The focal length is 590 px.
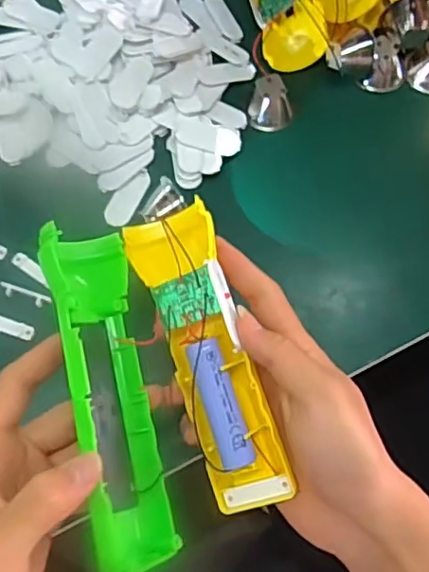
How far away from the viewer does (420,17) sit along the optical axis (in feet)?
1.44

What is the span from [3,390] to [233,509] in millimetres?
133

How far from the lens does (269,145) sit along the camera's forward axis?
0.47 m

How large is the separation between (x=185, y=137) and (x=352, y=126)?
0.496 feet

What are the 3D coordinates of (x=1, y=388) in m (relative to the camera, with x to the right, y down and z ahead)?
(-0.101, 0.049, 0.282)

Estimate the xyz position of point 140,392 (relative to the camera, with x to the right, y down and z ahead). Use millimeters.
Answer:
(-37, 54, 302)

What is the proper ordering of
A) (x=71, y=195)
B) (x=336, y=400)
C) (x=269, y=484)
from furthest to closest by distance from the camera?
(x=71, y=195)
(x=269, y=484)
(x=336, y=400)

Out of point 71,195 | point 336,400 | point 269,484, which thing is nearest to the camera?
point 336,400

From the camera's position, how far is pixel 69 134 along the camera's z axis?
0.44 metres

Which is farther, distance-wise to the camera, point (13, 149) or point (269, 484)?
point (13, 149)

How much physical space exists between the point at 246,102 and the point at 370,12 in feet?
0.41

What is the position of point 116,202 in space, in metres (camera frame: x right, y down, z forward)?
(-0.073, -0.062, 0.433)

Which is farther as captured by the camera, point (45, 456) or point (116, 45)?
point (116, 45)

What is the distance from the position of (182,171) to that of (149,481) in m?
0.23

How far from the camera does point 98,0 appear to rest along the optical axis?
1.528 feet

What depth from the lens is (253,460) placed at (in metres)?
0.30

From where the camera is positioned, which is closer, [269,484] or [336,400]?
[336,400]

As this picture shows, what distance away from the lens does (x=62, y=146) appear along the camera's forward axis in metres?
0.44

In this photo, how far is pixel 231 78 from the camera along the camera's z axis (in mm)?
471

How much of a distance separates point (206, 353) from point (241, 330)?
0.071ft

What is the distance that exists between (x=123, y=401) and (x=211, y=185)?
20.0cm

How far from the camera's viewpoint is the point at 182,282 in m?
0.32

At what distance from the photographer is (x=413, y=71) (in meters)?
0.48
